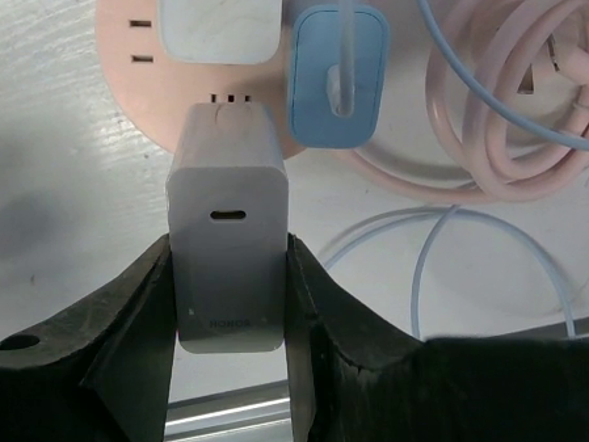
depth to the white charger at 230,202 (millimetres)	121
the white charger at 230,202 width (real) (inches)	1.1
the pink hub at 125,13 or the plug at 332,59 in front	plug
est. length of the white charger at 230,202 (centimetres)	7.3
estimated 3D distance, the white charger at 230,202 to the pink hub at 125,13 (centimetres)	9.7
